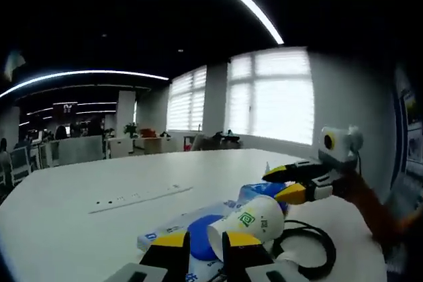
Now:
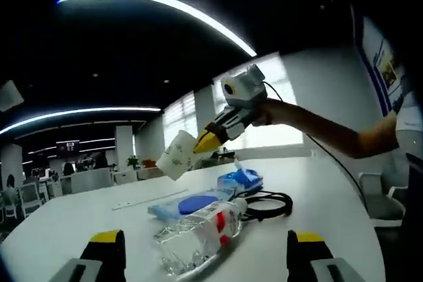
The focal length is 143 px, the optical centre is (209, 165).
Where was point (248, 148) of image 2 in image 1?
[253, 136]
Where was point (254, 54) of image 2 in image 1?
[281, 42]
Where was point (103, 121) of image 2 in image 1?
[106, 84]
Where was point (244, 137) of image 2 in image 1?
[250, 123]
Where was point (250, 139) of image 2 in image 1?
[258, 127]
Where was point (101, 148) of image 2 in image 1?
[101, 111]
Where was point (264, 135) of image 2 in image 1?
[272, 127]
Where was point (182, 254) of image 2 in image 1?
out of view
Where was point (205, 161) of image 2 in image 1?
[207, 140]
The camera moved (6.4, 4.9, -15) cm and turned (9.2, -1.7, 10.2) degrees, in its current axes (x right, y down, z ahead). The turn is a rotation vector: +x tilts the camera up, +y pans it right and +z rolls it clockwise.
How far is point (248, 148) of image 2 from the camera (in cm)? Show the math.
Match in image 1: (253, 136)
Lens distortion: small
Corrected for the turn = (253, 136) rotated by (-9.2, 1.7, -10.2) degrees = (253, 152)
Shift in x = 253 - 248 = 5 px, too small to triangulate
Depth: about 267.8 cm
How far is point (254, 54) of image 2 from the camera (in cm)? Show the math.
Match in image 1: (281, 42)
Lens distortion: too large to triangulate
Depth: about 187.8 cm
